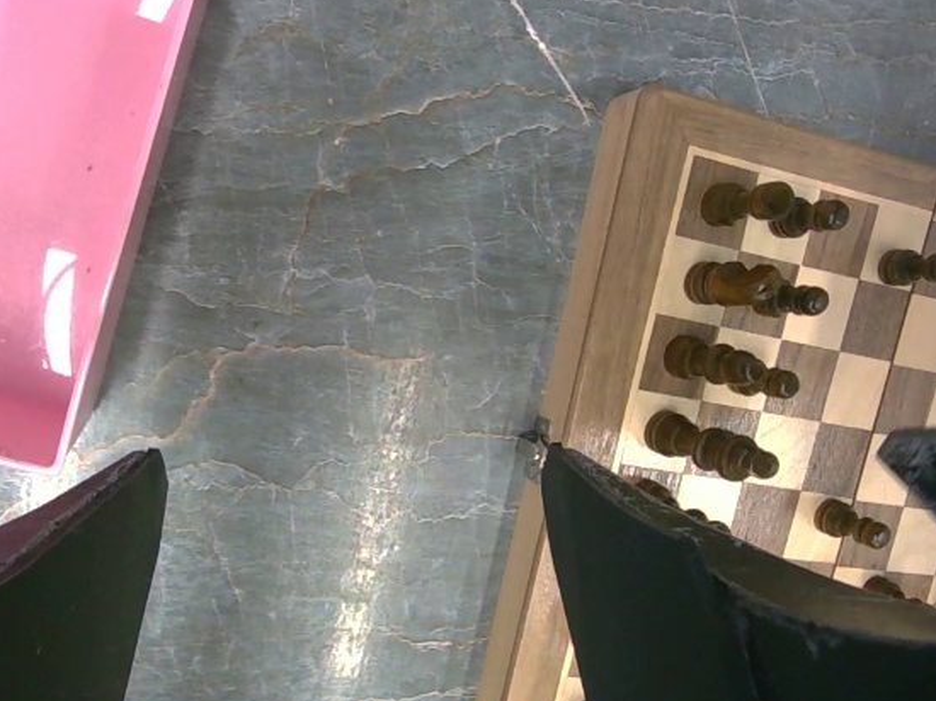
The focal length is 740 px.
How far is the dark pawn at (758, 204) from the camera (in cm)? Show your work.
True size: about 3.3 cm
Edges: (702, 204), (792, 204)
Size in pixels = 792 - 702 = 90 px
Distance = focal length * true size / size in pixels = 740 * 3.3 / 90 = 27.1 cm
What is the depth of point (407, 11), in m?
0.270
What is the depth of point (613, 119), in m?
0.285
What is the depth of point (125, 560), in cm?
12.1
